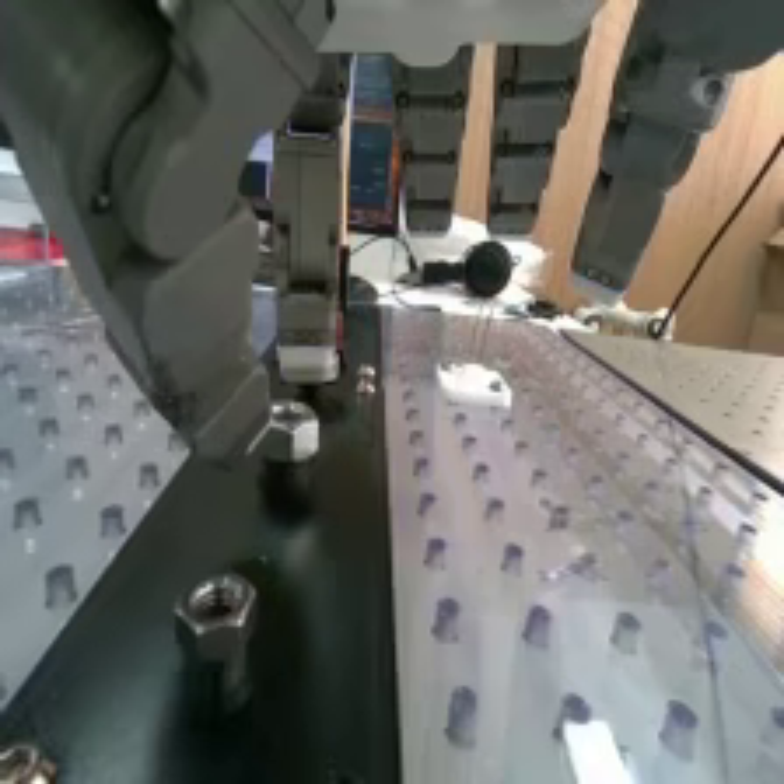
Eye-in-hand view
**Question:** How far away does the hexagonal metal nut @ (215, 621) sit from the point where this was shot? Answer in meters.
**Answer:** Estimated at 0.08 m.

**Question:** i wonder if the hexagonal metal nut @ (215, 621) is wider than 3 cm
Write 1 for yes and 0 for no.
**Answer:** 0

